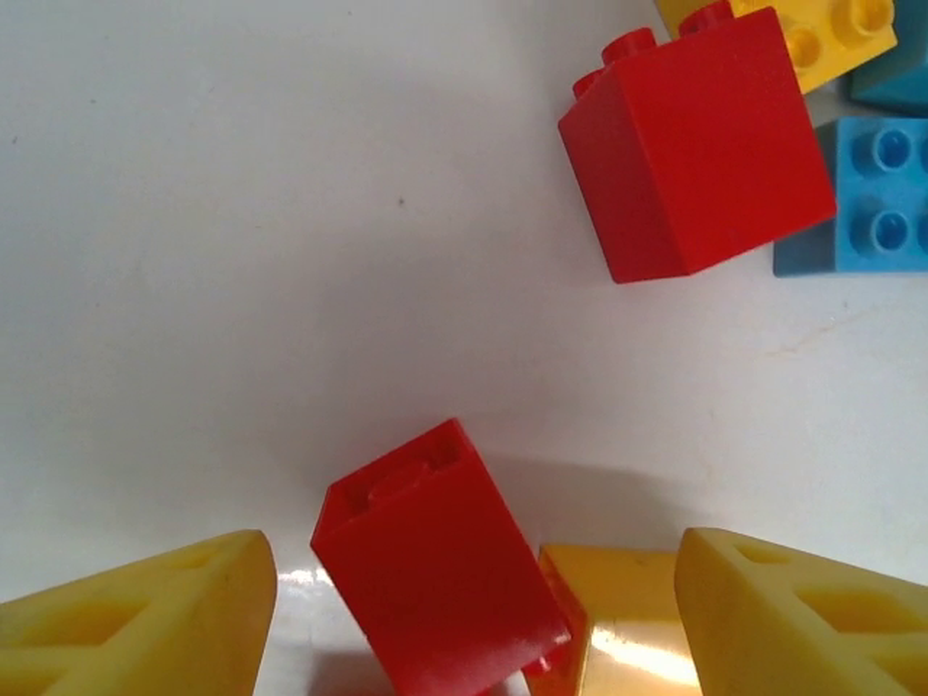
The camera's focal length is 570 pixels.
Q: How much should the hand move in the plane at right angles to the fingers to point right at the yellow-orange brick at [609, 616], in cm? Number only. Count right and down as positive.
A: [2.4, 1.5]
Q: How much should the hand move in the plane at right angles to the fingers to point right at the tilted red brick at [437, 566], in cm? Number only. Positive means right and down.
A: [-0.6, 0.2]
